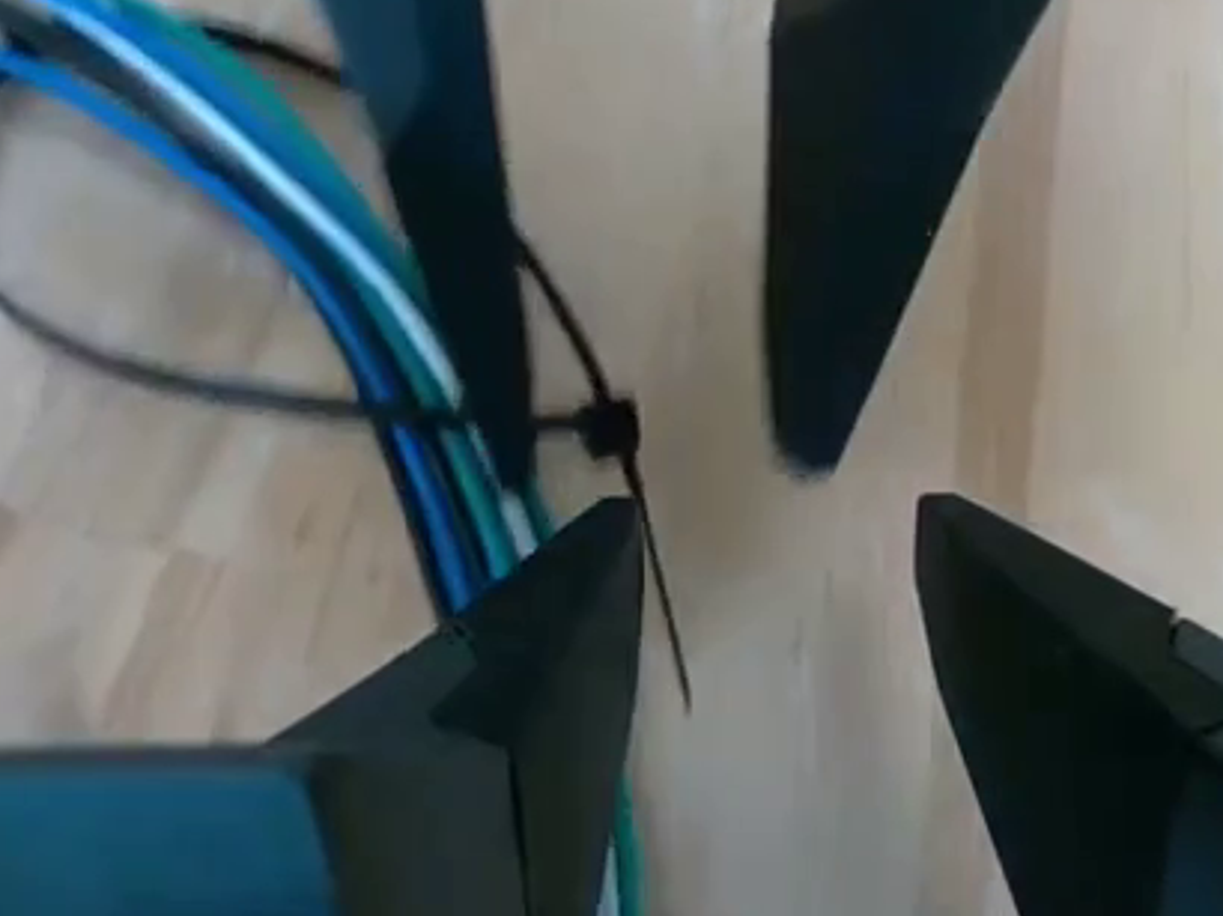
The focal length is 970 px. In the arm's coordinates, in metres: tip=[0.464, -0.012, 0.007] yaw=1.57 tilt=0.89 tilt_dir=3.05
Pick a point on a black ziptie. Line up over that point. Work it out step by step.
Black ziptie: pixel (610, 428)
Spot straight below the gripper: (756, 595)
Error right in the image ≈ -0.019 m
Error up in the image ≈ 0.022 m
Image right, in the arm's axes = (cos(yaw), sin(yaw)) = (cos(1.57), sin(1.57)) = (0.001, 1.000)
Image up, in the arm's axes = (-sin(yaw), cos(yaw)) = (-1.000, 0.001)
Move = error right × image right + error up × image up = -0.019 × (0.001, 1.000) + 0.022 × (-1.000, 0.001) = (-0.022, -0.019) m
Goal = tip + move = (0.464, -0.012) + (-0.022, -0.019) = (0.442, -0.031) m
Length of the move = √((-0.022)² + (-0.019)²) = 0.029 m
Lined up before moving (within 0.02 m)? 0.029 ≥ 0.02, so no
